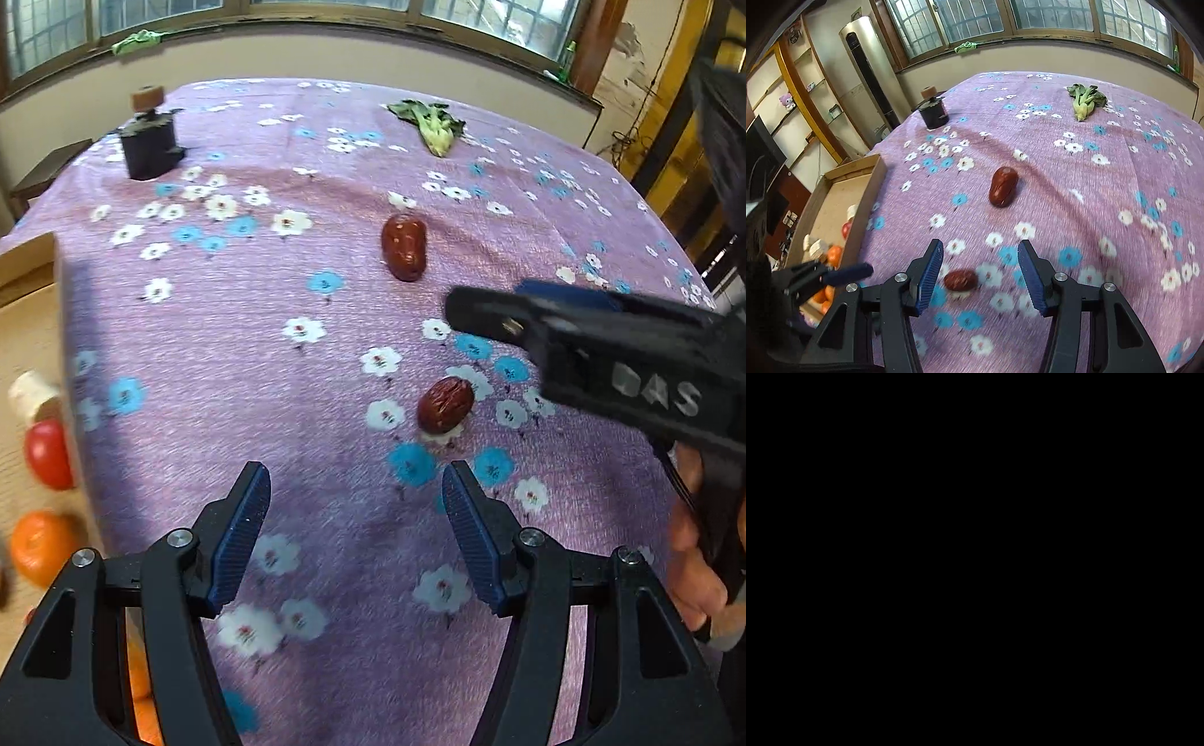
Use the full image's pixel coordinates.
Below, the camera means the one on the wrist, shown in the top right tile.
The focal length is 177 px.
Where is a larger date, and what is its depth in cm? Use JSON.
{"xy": [1002, 186], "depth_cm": 18.5}
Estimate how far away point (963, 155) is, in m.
0.264
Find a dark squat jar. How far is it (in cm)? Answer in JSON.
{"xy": [933, 113], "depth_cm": 33.9}
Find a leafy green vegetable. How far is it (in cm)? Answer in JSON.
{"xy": [1085, 99], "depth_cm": 26.6}
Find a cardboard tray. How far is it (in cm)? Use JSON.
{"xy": [876, 172], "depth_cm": 27.0}
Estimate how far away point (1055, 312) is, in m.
0.062
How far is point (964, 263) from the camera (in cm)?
16.7
